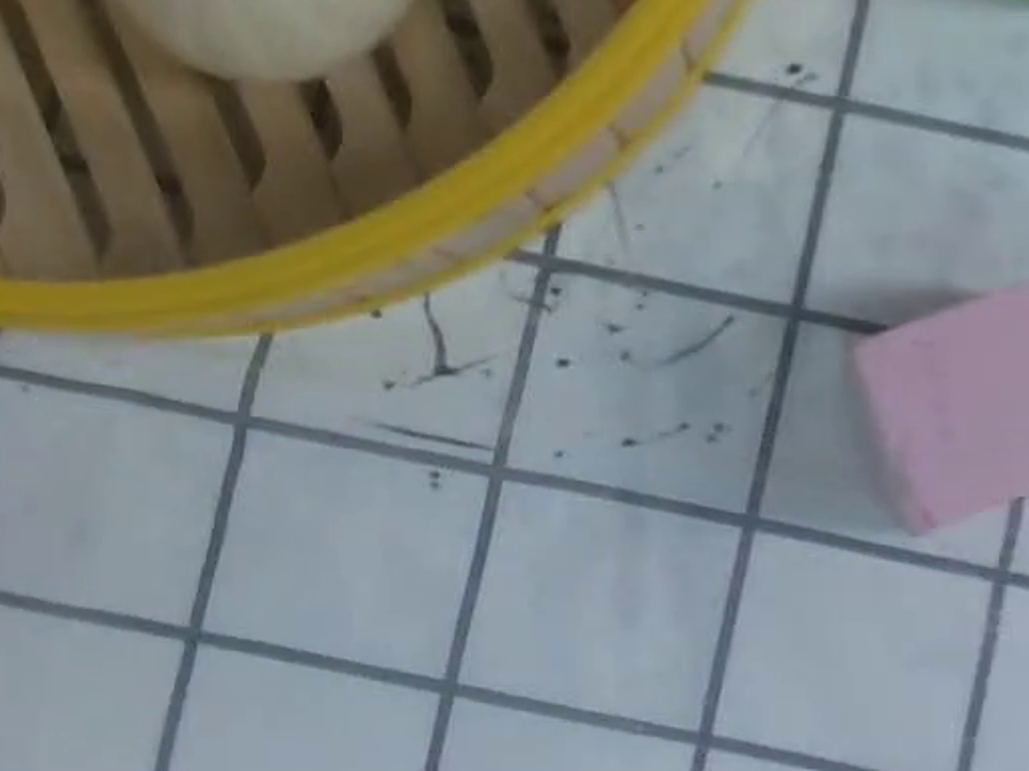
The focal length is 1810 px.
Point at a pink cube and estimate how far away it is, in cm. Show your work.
Position in the image: (977, 413)
Opposite edges: (941, 313), (1008, 502)
Apparent span = √((1008 - 941)² + (502 - 313)²) = 201 px
Physical span ≈ 3.3 cm
Depth = focal length × physical span / apparent span = 1810 × 3.3 / 201 = 29.7 cm
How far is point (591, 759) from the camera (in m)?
0.336
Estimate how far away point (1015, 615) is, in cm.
33.7
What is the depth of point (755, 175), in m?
0.344
